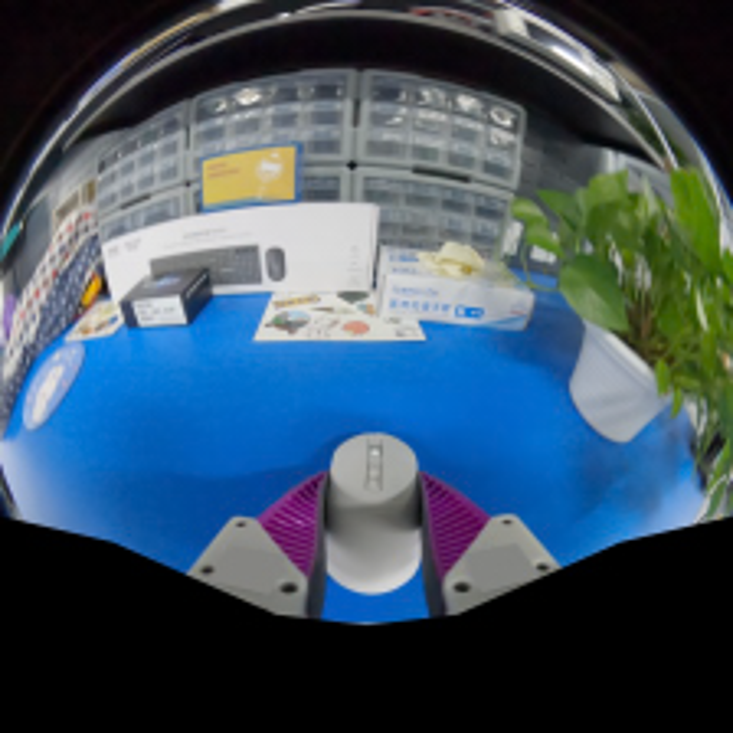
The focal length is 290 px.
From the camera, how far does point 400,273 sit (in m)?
0.345

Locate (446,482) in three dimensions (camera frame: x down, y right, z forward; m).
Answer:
(0.091, 0.061, 0.203)

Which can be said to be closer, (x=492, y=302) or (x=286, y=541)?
(x=286, y=541)

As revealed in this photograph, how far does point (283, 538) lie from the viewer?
3.49 inches

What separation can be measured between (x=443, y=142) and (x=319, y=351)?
0.378 metres

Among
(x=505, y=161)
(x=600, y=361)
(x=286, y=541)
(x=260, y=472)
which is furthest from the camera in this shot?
(x=505, y=161)

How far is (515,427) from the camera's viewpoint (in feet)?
0.813

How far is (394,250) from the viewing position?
0.406m

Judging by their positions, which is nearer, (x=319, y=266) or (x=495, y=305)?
(x=495, y=305)

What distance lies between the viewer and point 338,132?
0.321 meters

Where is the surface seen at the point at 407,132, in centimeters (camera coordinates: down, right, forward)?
(-35.6, 6.1, 32.4)

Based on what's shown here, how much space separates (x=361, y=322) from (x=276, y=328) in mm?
109

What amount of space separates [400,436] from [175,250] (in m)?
0.437

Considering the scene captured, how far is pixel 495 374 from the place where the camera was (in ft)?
1.005

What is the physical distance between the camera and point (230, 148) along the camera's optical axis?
12.39 inches

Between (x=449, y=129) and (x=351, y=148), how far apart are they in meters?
0.161

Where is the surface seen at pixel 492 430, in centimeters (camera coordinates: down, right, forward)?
(6.0, 11.7, 24.5)

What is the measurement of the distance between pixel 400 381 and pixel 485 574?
0.758 ft

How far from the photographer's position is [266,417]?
0.793 feet

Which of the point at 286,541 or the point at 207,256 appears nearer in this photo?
the point at 286,541

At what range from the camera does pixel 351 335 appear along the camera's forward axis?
13.55 inches

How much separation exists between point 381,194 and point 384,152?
74 millimetres

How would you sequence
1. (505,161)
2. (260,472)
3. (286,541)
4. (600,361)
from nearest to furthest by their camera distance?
(286,541)
(260,472)
(600,361)
(505,161)
